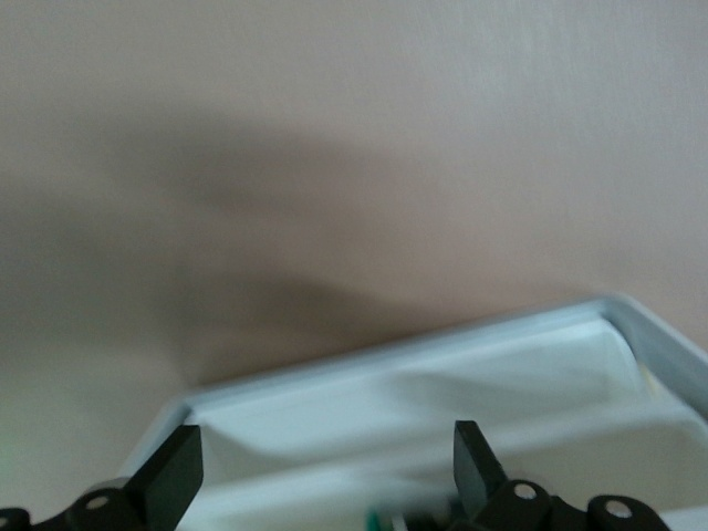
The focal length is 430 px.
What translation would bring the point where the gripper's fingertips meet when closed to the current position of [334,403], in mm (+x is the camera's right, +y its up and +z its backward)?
(-3, -15, -86)

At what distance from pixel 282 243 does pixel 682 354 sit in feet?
0.654

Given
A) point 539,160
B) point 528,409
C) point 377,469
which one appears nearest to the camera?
point 377,469

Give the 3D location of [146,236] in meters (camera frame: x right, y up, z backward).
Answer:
(-0.118, 0.019, -0.238)

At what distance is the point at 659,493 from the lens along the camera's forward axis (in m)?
0.181

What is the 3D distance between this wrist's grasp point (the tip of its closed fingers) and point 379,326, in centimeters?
9.8

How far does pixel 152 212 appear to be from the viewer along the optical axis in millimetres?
233

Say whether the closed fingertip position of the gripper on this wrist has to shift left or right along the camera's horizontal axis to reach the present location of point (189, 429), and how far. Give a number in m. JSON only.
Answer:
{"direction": "left", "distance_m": 0.046}

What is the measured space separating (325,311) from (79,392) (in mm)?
181

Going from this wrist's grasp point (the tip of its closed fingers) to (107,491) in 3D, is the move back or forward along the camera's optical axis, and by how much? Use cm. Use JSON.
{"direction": "back", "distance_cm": 5.7}

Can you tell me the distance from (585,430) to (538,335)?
0.058m

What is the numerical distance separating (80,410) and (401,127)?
0.282 meters

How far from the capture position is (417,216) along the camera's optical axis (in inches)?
8.94

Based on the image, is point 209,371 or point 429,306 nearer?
point 429,306

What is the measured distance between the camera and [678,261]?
0.757 ft

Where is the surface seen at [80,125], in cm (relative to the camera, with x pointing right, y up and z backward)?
(-14.0, 7.3, -21.5)

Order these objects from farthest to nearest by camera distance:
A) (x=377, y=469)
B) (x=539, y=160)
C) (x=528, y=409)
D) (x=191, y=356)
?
(x=191, y=356), (x=528, y=409), (x=539, y=160), (x=377, y=469)

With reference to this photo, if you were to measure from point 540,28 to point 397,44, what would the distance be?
6.4 cm

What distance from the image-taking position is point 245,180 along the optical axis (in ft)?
0.733

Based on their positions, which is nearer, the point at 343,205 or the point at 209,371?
the point at 343,205

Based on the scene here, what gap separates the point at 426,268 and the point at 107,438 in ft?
0.837

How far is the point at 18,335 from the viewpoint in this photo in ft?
0.883

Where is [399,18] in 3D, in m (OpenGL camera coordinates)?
(0.019, 0.113, -0.191)

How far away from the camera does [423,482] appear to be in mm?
184

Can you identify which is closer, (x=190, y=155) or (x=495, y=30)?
(x=495, y=30)

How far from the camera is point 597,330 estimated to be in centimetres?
22.7

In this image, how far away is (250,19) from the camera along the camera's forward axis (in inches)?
7.61
